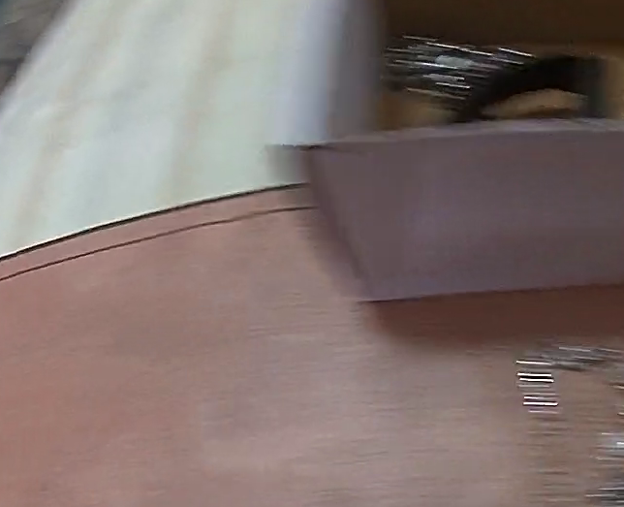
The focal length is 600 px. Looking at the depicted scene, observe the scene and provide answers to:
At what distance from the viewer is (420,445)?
0.497ft

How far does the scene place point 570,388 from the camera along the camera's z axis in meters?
0.148

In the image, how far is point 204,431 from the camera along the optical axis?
17.3 cm

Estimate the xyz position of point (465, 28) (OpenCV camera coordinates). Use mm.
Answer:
(54, -91, 220)

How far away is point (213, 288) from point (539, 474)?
4.68 inches

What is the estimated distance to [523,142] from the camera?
0.112 meters

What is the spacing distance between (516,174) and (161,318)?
0.127 m

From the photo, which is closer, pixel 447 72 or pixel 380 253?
pixel 380 253

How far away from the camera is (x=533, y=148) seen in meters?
0.114

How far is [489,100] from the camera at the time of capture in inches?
7.53

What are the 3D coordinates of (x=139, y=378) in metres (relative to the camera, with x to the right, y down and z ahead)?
(-0.058, 0.038, 0.190)

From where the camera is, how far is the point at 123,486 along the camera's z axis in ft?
0.563

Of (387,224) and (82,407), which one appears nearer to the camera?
(387,224)

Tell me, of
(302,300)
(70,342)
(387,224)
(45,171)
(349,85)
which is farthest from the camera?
(45,171)

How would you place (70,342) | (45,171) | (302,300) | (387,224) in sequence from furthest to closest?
(45,171) → (70,342) → (302,300) → (387,224)

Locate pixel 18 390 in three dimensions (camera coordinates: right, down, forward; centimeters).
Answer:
(-11.4, 4.2, 20.5)

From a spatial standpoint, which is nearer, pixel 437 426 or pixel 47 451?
pixel 437 426

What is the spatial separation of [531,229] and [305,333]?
75mm

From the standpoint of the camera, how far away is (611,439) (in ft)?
0.449

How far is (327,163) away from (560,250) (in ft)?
0.218

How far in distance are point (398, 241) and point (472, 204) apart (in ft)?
0.078

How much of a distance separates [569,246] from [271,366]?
92 mm

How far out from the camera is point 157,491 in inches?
6.59
